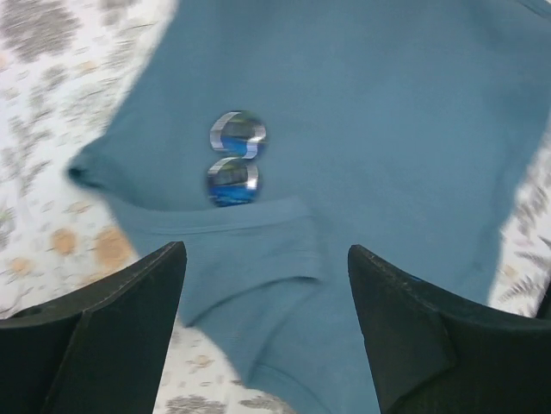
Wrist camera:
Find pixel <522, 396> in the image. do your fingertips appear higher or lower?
higher
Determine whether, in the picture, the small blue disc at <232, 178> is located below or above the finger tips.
above
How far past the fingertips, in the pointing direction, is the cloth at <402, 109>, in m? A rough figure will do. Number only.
0.18
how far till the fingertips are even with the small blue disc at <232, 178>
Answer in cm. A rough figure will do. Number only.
11
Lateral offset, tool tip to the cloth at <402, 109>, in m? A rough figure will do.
0.12 to the right
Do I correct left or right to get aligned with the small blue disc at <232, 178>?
left
